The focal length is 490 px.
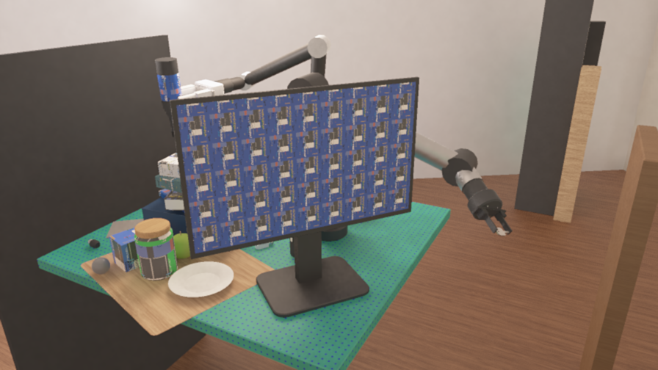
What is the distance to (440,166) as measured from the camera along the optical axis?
1.24 m

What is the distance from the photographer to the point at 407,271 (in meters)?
1.16

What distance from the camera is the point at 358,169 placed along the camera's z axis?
40.65 inches

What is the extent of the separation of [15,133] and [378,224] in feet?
3.39

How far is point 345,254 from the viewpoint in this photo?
1221 millimetres

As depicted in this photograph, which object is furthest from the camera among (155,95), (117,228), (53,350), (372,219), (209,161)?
(155,95)

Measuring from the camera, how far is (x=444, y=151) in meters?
1.23

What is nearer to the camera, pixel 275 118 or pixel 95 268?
pixel 275 118

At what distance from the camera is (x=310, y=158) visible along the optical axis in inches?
38.41

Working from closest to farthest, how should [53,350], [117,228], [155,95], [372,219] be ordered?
[372,219] → [117,228] → [53,350] → [155,95]

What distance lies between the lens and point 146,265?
1.10 metres

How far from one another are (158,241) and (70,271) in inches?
10.37

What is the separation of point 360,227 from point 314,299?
1.193 feet

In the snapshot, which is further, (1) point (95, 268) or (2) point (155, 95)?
(2) point (155, 95)

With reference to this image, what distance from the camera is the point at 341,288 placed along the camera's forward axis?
3.492 feet

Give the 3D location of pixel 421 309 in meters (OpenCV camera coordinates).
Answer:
(0.458, 0.619, 2.435)

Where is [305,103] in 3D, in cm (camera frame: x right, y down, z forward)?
(-4.4, -15.4, 93.1)

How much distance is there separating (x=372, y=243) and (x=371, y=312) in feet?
0.95

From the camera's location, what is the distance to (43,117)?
140.9 cm

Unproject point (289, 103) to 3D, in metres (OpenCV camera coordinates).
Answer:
(-0.074, -0.153, 0.917)

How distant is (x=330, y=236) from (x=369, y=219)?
0.685ft

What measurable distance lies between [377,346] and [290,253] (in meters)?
1.16
